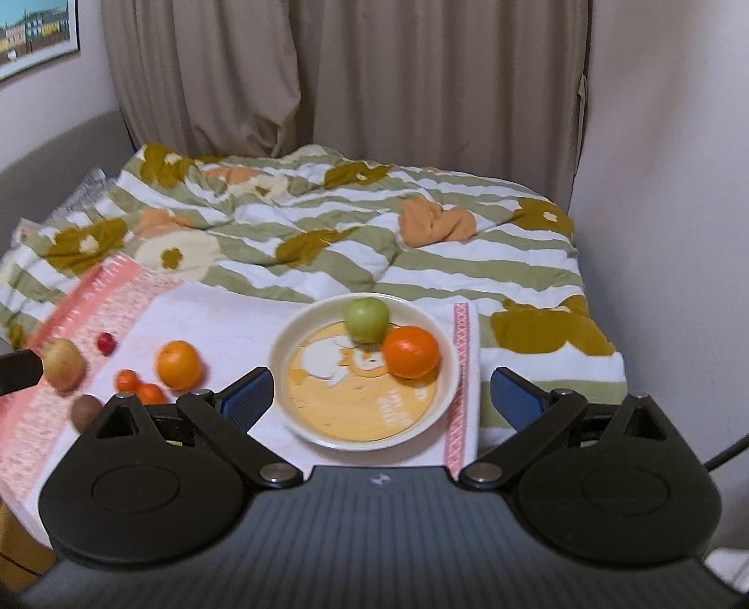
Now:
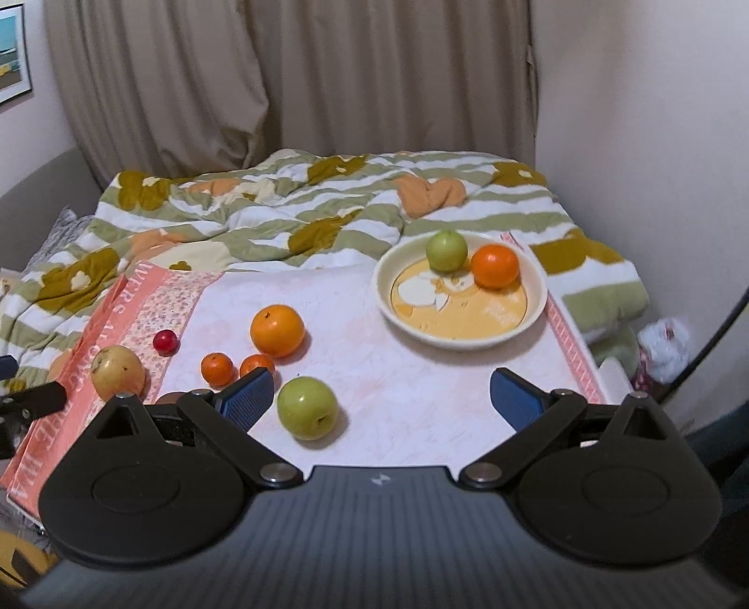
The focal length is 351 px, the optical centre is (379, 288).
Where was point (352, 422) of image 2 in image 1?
hidden
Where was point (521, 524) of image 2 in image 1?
on the gripper
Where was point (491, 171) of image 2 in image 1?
[513, 208]
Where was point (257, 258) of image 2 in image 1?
[244, 259]
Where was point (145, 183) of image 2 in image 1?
[167, 159]
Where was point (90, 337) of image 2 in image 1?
[58, 318]
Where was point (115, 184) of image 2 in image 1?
[140, 155]
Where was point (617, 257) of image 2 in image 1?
[607, 348]
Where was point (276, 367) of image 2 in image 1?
[173, 397]
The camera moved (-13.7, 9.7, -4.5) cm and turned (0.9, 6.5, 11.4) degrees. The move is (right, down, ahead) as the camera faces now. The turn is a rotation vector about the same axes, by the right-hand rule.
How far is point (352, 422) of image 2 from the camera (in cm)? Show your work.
Same point in image 1: hidden, so can't triangulate
Depth ~ 30.0 cm
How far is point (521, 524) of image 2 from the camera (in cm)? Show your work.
Same point in image 1: it moves with the camera, so can't triangulate
Depth ~ 4.2 cm
